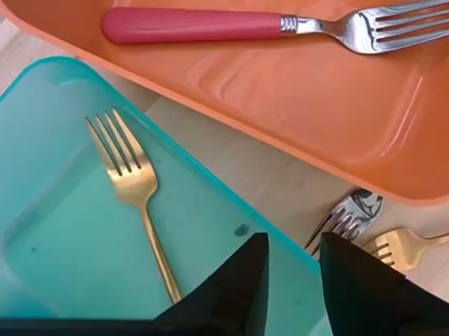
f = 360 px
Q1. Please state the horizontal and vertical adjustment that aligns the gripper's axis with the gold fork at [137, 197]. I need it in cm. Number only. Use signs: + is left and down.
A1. [7.8, 2.0]

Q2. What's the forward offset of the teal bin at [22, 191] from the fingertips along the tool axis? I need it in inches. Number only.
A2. 3.6

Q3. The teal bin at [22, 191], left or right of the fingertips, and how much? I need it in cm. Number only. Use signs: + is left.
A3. 14.4

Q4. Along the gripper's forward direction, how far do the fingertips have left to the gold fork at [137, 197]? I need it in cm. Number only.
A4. 8.9

